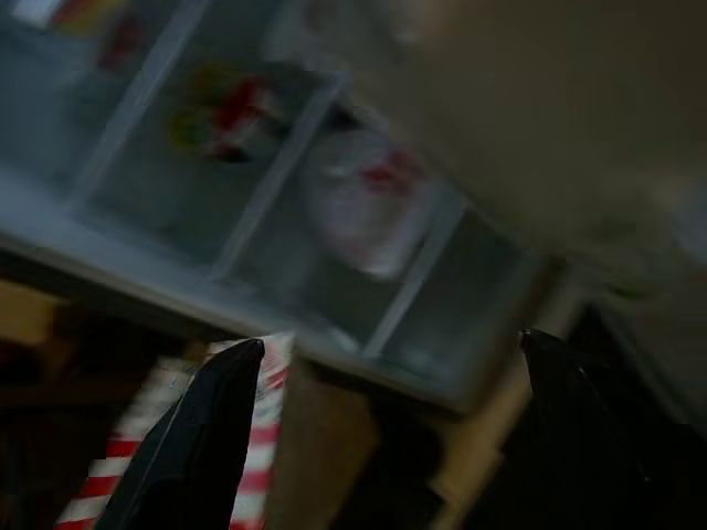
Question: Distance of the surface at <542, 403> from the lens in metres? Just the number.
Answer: 0.104

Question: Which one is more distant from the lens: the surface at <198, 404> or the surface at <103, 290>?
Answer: surface at <103, 290>

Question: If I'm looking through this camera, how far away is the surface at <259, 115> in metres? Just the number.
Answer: 0.459

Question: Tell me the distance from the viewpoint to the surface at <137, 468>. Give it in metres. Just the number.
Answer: 0.070

